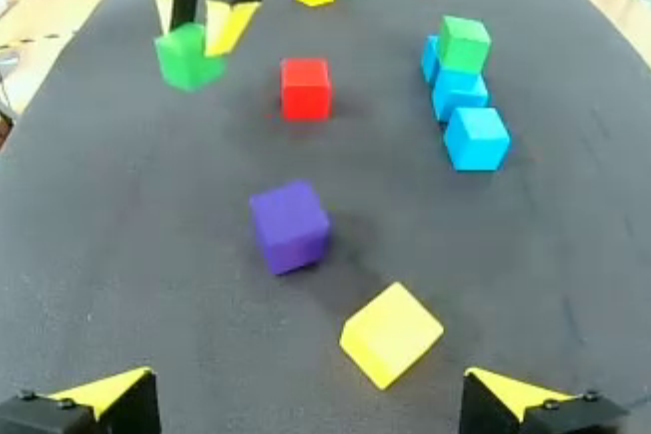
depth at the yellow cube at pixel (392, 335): 16 centimetres
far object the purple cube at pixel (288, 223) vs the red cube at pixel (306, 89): the red cube
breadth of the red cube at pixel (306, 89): 3 centimetres
